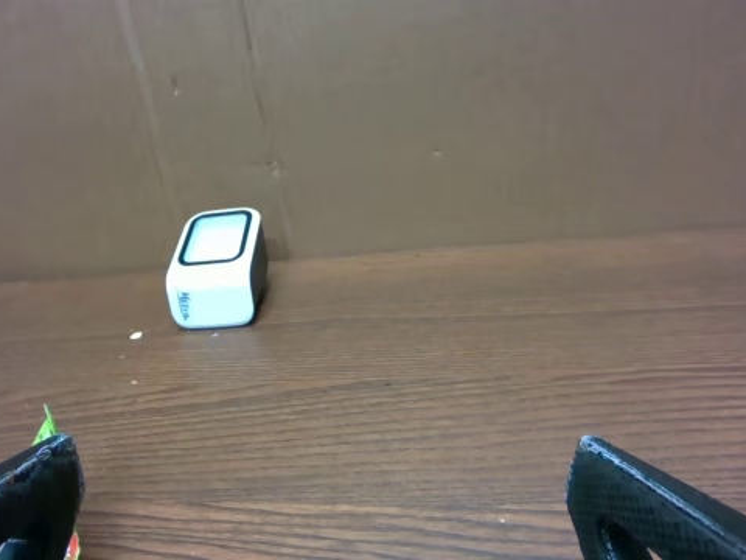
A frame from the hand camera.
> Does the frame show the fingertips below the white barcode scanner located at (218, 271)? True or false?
true
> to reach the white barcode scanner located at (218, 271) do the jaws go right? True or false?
false
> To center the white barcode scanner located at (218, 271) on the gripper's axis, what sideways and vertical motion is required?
left: 10.5 centimetres, then down: 13.1 centimetres
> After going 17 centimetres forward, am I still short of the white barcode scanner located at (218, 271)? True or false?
true
